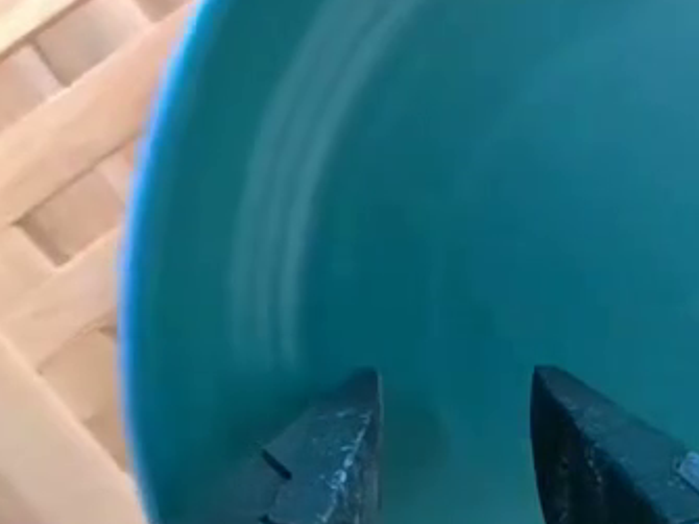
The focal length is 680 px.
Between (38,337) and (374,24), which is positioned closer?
(374,24)

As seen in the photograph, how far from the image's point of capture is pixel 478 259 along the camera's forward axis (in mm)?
119

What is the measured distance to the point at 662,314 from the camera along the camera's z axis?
126 mm

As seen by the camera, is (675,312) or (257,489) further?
(675,312)

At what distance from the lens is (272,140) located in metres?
0.097

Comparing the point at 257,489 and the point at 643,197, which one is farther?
the point at 643,197

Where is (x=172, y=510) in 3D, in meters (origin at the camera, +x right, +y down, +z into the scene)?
(-0.023, 0.032, 0.088)

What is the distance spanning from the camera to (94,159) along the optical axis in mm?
142

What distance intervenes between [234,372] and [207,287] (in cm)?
1.3

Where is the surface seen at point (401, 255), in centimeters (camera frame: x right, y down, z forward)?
(0.9, -0.1, 11.5)

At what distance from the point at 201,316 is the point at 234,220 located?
0.046 feet

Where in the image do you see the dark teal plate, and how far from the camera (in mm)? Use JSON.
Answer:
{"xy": [637, 218], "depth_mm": 123}

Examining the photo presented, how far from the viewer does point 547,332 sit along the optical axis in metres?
0.123

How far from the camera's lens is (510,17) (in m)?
0.111

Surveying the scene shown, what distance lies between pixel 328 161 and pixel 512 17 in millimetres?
39

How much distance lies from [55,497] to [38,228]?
21.5 centimetres

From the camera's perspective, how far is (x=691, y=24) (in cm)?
11.7

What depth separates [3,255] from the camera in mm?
142
